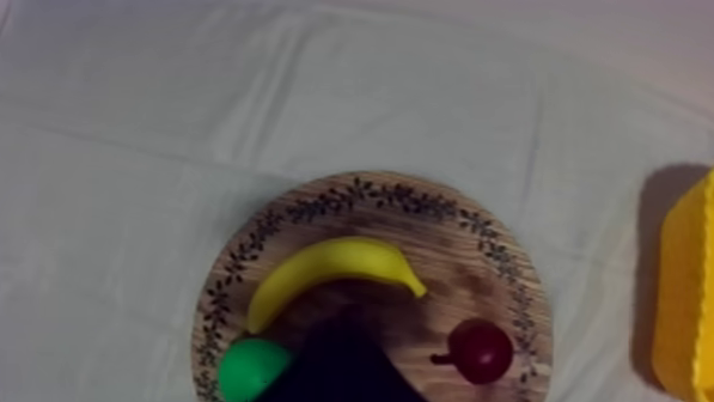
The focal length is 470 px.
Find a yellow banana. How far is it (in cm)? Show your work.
Location: (355, 256)
Edges: (254, 295), (407, 261)
Size in pixels = √((407 − 254)² + (295 − 261)²) = 157 px
Actual size ≈ 12.5 cm
Distance from the camera = focal length × actual size ÷ size in pixels = 470 × 12.5 ÷ 157 = 37.4 cm
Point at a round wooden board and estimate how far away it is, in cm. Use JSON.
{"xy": [397, 208], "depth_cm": 39.1}
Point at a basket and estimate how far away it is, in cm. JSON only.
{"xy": [699, 348], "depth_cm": 25.5}
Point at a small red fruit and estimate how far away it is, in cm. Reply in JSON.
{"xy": [478, 341], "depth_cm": 33.1}
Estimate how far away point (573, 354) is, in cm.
36.1
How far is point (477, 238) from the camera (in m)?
0.380
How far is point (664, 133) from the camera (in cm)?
39.5
